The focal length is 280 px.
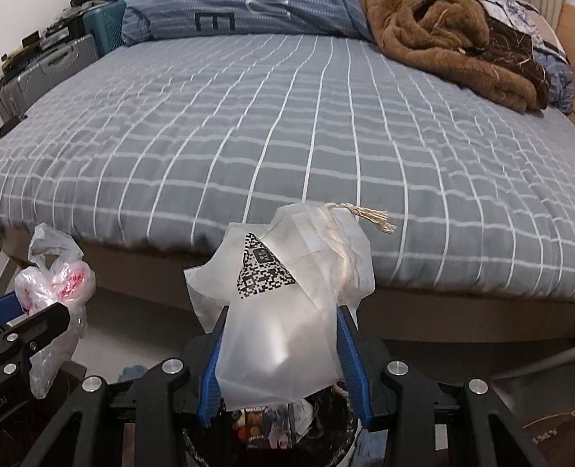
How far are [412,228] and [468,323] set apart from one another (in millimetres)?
235

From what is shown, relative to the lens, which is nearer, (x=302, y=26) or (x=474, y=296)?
(x=474, y=296)

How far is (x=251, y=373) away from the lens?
0.272 ft

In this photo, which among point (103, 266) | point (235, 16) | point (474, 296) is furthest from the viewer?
point (235, 16)

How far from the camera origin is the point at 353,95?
406mm

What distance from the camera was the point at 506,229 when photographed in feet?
0.783

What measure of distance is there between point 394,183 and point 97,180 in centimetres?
33.7

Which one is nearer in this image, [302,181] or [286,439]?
[302,181]

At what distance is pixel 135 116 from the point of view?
35.7 cm

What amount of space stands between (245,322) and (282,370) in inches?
0.80

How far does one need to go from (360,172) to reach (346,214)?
127mm

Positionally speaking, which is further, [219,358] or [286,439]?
[286,439]

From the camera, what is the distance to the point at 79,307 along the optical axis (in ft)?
0.447

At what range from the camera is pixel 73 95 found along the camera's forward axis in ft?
1.612

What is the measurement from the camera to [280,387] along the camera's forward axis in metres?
0.084

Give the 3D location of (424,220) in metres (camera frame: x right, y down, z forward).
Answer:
(0.132, -0.013, 0.246)

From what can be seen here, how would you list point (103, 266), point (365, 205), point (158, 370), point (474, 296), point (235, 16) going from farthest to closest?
point (235, 16)
point (103, 266)
point (474, 296)
point (365, 205)
point (158, 370)

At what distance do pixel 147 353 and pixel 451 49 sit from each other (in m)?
1.174

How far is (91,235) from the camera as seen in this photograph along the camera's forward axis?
0.286 m

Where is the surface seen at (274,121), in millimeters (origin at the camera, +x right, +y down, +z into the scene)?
(-17, -143, 336)

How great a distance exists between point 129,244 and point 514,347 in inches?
39.26

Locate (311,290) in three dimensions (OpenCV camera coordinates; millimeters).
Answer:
(9, 21, 100)

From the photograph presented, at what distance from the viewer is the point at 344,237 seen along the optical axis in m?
0.135
